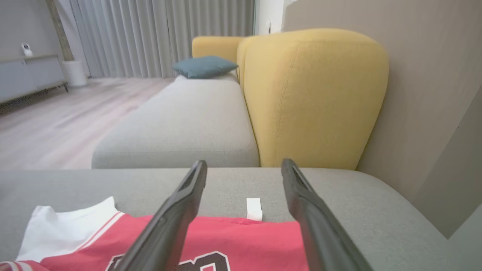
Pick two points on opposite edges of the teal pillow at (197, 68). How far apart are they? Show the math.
True size ≈ 51.4 cm
Endpoints: (177, 71), (235, 63)
Size in the image = √((235 − 177)² + (71 − 63)²) = 59 px
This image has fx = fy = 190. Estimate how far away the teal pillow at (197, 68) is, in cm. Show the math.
Distance from the camera = focal length × true size ÷ size in the image = 190 × 51.4 ÷ 59 = 165.5 cm
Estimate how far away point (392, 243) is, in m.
0.287
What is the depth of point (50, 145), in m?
1.249
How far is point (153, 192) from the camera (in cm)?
36.8
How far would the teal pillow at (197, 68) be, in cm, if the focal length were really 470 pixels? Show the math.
Distance from the camera = focal length × true size ÷ size in the image = 470 × 51.4 ÷ 59 = 409.5 cm
